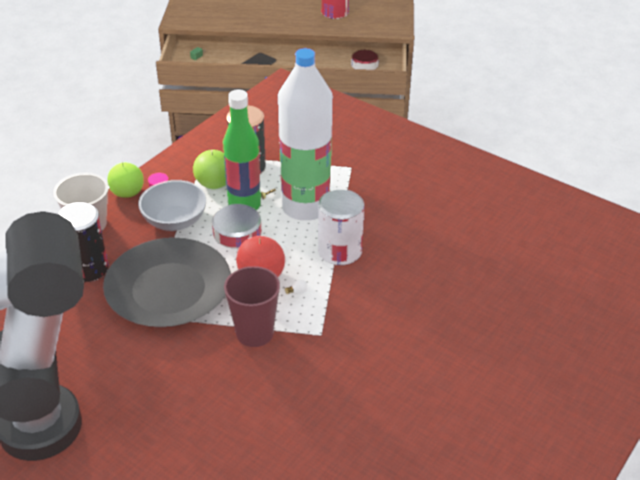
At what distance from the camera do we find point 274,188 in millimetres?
1718

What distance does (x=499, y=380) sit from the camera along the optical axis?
55.16 inches

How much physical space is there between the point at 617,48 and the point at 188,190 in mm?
2697

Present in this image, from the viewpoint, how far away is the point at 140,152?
330.5 centimetres

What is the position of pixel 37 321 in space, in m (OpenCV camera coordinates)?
(-0.345, 0.100, 1.153)

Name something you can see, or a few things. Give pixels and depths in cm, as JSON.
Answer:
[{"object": "plate", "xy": [166, 282], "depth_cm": 154.4}]

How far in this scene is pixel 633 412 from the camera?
135.9 centimetres

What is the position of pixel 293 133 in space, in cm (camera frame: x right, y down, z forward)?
(-4.3, -17.5, 154.7)

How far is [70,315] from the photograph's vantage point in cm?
149.3

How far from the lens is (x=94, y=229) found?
1.487 metres

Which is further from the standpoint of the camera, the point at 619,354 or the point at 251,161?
the point at 251,161

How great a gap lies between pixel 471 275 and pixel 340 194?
0.256 meters

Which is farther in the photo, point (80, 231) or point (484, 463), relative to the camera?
point (80, 231)

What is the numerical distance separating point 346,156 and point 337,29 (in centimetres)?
124.8

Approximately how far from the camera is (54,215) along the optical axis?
1.150 meters

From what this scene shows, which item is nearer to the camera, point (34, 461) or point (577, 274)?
point (34, 461)

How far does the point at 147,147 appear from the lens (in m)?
3.327

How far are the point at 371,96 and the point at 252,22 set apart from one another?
44.3 centimetres
